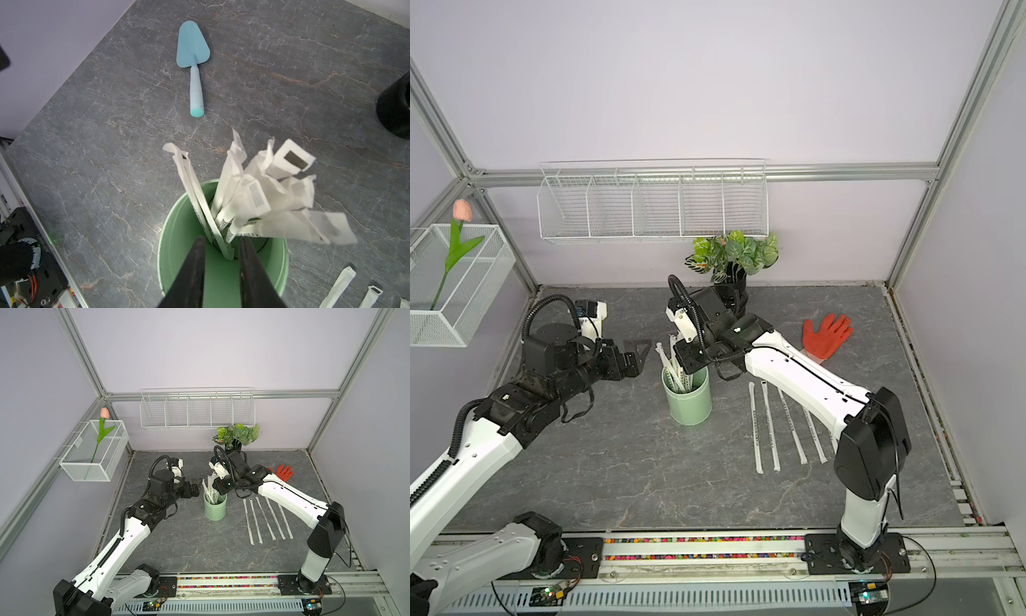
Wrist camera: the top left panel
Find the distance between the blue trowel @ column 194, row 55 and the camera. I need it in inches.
The blue trowel @ column 194, row 55 has a depth from the camera of 14.0in.
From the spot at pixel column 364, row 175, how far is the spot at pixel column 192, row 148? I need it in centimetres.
The real-world distance between the spot at pixel column 364, row 175 and the spot at pixel column 192, row 148 is approximately 28.2cm.
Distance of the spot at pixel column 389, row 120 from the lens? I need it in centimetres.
The spot at pixel column 389, row 120 sits 23.3cm from the camera.
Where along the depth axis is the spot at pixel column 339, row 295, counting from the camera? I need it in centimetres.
The depth of the spot at pixel column 339, row 295 is 22.3cm.
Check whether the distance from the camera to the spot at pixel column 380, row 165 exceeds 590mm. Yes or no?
No.
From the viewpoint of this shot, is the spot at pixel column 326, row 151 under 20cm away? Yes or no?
No.
